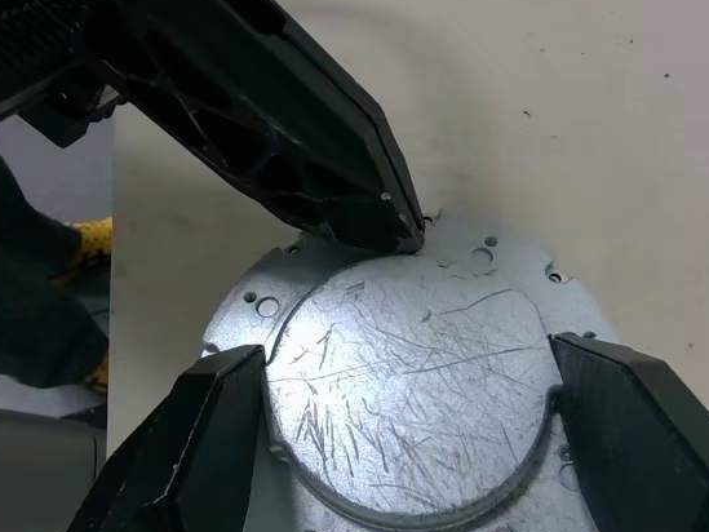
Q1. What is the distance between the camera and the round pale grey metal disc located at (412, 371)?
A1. 9.7 cm

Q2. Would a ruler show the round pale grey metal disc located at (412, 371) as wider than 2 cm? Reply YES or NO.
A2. YES

